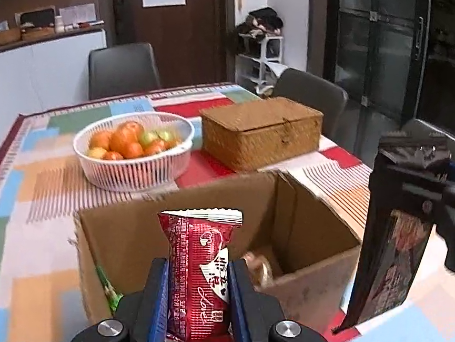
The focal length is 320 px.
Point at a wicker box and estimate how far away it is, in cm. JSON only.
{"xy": [260, 134], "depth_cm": 63.6}
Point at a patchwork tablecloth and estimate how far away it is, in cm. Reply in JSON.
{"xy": [2, 250], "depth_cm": 46.7}
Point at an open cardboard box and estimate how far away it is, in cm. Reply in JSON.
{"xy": [313, 250], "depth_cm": 33.3}
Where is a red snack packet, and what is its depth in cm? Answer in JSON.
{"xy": [200, 281], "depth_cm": 11.5}
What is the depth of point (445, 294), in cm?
35.3
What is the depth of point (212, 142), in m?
0.707
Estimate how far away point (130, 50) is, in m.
1.670
